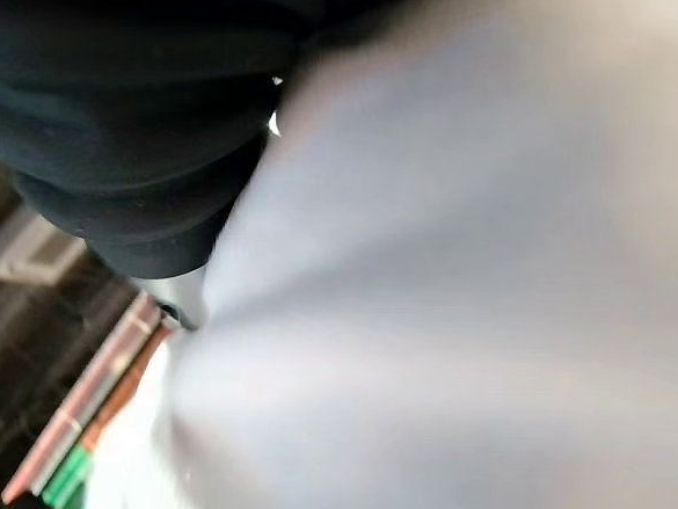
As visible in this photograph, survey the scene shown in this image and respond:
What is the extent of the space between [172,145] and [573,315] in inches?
3.48

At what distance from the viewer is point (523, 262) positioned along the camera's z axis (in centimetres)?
8.8

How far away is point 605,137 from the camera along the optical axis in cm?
8.6

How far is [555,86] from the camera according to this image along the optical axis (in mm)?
90

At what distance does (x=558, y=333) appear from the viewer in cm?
8.3

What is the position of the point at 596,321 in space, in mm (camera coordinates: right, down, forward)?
(55, 15, 81)

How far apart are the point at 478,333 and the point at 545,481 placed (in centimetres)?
3.3

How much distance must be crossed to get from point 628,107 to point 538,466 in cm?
8.2

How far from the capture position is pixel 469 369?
87 mm

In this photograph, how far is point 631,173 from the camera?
83 mm

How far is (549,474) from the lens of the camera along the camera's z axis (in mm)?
79

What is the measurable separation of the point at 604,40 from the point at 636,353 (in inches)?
2.78

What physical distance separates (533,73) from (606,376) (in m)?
0.071

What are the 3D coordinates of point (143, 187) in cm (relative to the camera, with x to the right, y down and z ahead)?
(-3.5, -1.2, 6.5)

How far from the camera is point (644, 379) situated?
7.6cm

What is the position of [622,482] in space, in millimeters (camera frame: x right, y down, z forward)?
(57, 46, 74)

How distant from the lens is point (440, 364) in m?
0.089

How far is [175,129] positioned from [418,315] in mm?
68
